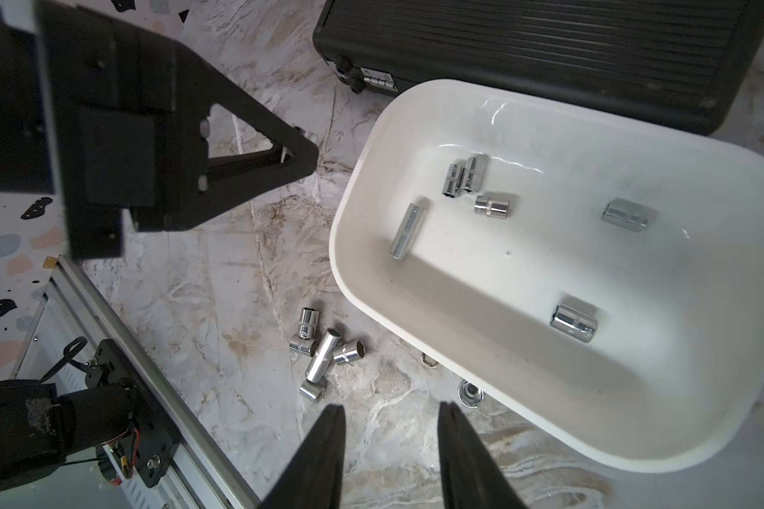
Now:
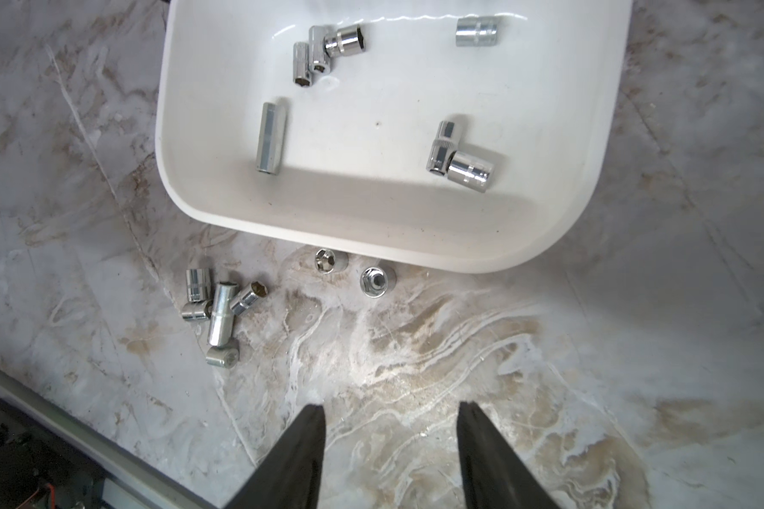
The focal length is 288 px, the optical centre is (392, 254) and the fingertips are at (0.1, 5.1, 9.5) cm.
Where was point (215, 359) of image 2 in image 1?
[307, 392]
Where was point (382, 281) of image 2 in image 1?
[474, 391]
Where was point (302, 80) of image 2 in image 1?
[449, 195]
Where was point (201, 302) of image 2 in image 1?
[307, 340]
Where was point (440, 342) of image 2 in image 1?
[513, 462]
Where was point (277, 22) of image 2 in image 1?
[440, 137]
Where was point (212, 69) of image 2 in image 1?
[383, 171]
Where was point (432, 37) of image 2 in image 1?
[579, 202]
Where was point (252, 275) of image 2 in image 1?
[355, 332]
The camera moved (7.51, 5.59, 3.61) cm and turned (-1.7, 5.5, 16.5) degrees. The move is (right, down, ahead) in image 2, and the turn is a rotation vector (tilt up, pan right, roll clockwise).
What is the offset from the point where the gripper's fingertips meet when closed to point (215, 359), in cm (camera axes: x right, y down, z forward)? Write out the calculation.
Same point in image 1: (307, 392)
Lens distortion: small
Corrected for the turn = (307, 392) rotated by (1.7, -5.5, -16.5) degrees = (321, 408)
Parallax in x = 321 - 215 = 106 px
Pixels from centre = 321 - 392 = -71 px
Depth = (focal length * move right - pixels from centre * move ahead) / parallax = (288 * 7.51 - (-71) * 3.61) / 106 = (2162.88 - (-256.31)) / 106 = 2419.19 / 106 = 22.8 cm
Right of the camera ~ -14.0 cm
Down from the camera ~ 7.8 cm
Offset = (right, down, depth) - fingertips = (-14.0, 7.8, 22.8) - (0.1, 5.1, 9.5) = (-14.1, 2.7, 13.3) cm
Between the fingers? no
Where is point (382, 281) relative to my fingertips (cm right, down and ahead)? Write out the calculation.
Same point in image 1: (474, 391)
Lens distortion: small
Corrected for the turn = (474, 391) rotated by (1.7, -5.5, -16.5) degrees = (477, 353)
Parallax in x = 477 - 382 = 95 px
Pixels from centre = 477 - 392 = 85 px
Depth = (focal length * move right - pixels from centre * move ahead) / parallax = (288 * 7.51 - 85 * 3.61) / 95 = (2162.88 - 306.85) / 95 = 1856.03 / 95 = 19.5 cm
Right of the camera = (x - centre x) * depth / focal length = (382 - 392) * 19.5 / 288 = -0.7 cm
Down from the camera = (y - centre y) * depth / focal length = (281 - 254) * 19.5 / 288 = 1.8 cm
Offset = (right, down, depth) - fingertips = (-0.7, 1.8, 19.5) - (0.1, 5.1, 9.5) = (-0.8, -3.3, 10.0) cm
Between the fingers? no
